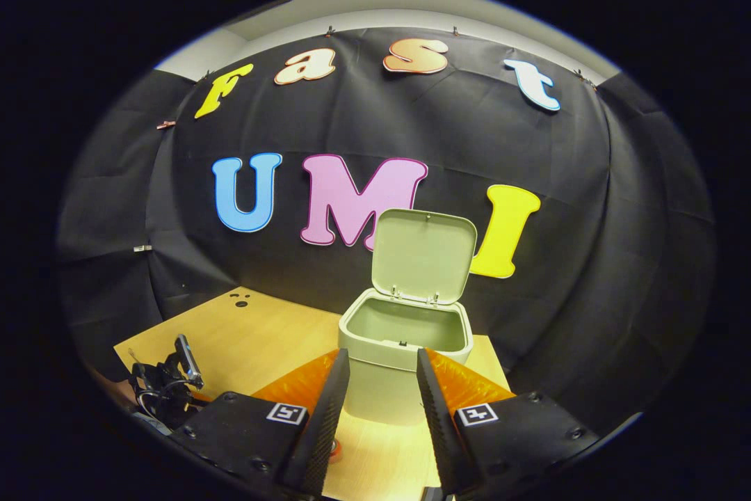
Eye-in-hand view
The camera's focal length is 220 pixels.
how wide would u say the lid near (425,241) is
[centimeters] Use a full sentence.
To fit around the lid near (425,241), the fingers should spread 19.0 centimeters.
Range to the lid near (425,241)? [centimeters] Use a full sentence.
The lid near (425,241) appears at a camera distance of 41.5 centimeters.
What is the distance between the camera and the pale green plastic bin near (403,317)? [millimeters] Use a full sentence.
Measured from the camera, the pale green plastic bin near (403,317) is 483 millimeters away.
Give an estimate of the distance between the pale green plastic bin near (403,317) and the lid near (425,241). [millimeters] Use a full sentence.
The distance from the pale green plastic bin near (403,317) to the lid near (425,241) is 203 millimeters.
